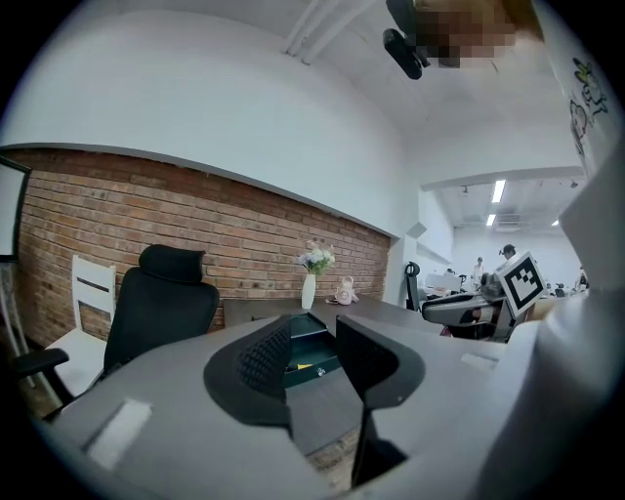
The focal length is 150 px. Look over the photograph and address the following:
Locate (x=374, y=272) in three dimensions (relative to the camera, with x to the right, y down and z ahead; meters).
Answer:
(0.672, 0.288, 1.531)

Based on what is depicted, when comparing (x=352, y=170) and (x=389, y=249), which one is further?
(x=389, y=249)

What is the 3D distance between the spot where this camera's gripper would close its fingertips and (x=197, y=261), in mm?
621

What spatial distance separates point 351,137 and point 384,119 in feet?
3.33

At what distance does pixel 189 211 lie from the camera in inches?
24.66

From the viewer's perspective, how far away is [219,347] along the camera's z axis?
0.06 meters

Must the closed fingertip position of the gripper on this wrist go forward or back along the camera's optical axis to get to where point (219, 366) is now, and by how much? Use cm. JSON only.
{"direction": "back", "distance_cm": 6.3}

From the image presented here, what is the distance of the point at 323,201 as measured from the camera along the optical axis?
941mm

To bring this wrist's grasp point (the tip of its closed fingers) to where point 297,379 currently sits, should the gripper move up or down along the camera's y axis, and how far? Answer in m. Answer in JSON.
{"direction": "down", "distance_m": 0.267}

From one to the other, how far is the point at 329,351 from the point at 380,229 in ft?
3.96

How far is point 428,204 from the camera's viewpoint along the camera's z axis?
7.513 ft

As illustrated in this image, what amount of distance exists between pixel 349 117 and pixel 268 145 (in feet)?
3.04

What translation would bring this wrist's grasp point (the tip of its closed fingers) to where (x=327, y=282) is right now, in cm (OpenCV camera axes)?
(10.9, 23.6, 104.5)

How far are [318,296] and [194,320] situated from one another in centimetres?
84.4

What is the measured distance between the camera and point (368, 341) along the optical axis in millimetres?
74

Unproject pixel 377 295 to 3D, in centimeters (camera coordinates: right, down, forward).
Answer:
(74.8, 56.8, 158.9)

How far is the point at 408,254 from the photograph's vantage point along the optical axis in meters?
1.61

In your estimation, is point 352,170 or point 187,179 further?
point 352,170

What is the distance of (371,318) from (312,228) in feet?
2.33

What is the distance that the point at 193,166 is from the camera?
0.56 m

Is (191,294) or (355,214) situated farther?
(355,214)

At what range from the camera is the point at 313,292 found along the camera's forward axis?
852 millimetres

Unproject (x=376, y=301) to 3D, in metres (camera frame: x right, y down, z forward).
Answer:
(0.536, 0.463, 1.149)

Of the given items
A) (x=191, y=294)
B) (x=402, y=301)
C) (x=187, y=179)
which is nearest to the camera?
(x=191, y=294)

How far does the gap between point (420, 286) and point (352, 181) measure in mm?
2420

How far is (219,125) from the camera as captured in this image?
1.814 ft

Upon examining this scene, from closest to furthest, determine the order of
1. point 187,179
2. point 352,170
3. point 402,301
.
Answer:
point 187,179
point 352,170
point 402,301
